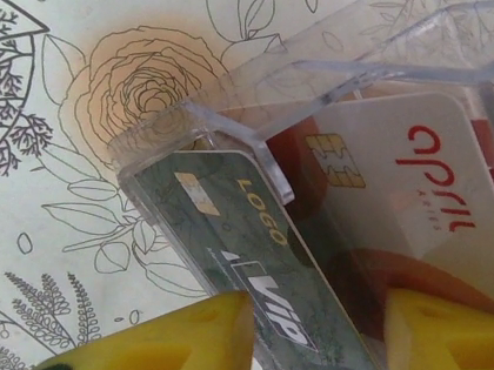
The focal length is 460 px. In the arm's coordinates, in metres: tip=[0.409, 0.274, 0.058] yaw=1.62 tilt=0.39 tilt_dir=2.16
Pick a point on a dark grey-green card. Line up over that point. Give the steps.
Dark grey-green card: pixel (268, 259)
Spot straight below the gripper: (319, 310)
Gap right in the image ≈ -0.011 m
Gap up in the image ≈ 0.016 m
Image right, in the arm's axes = (cos(yaw), sin(yaw)) = (cos(1.62), sin(1.62)) = (-0.049, 0.999)
Image up, in the arm's axes = (-sin(yaw), cos(yaw)) = (-0.999, -0.049)
Move = gap right * image right + gap up * image up = -0.011 * (-0.049, 0.999) + 0.016 * (-0.999, -0.049) = (-0.015, -0.012) m
Goal = tip + move = (0.409, 0.274) + (-0.015, -0.012) = (0.394, 0.262) m
Distance to move = sqrt((-0.015)^2 + (-0.012)^2) = 0.019 m
Already lined up (within 0.02 m)? 0.019 < 0.02, so yes
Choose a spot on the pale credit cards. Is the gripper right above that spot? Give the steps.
Pale credit cards: pixel (440, 207)
Spot straight below the gripper: (319, 310)
Gap right in the image ≈ 0.010 m
Gap up in the image ≈ 0.031 m
Image right, in the arm's axes = (cos(yaw), sin(yaw)) = (cos(1.62), sin(1.62)) = (-0.049, 0.999)
Image up, in the arm's axes = (-sin(yaw), cos(yaw)) = (-0.999, -0.049)
Move = gap right * image right + gap up * image up = 0.010 * (-0.049, 0.999) + 0.031 * (-0.999, -0.049) = (-0.031, 0.008) m
Goal = tip + move = (0.409, 0.274) + (-0.031, 0.008) = (0.378, 0.282) m
Distance to move = sqrt((-0.031)^2 + 0.008^2) = 0.032 m
Lined up (within 0.02 m)? 0.032 >= 0.02, so no
